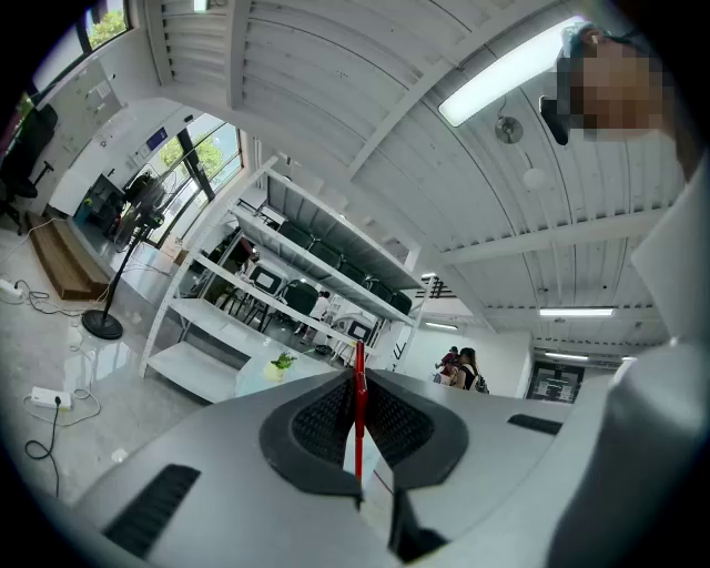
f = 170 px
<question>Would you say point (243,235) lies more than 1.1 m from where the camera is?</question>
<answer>yes</answer>
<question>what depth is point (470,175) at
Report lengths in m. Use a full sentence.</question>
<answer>Point (470,175) appears at a camera distance of 1.386 m.</answer>
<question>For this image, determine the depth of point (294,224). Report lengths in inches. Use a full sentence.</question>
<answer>The z-distance from the camera to point (294,224) is 52.3 in.</answer>
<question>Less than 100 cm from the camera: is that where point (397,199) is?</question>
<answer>no</answer>
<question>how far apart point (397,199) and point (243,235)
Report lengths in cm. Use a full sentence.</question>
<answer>The distance of point (397,199) from point (243,235) is about 201.3 cm.</answer>
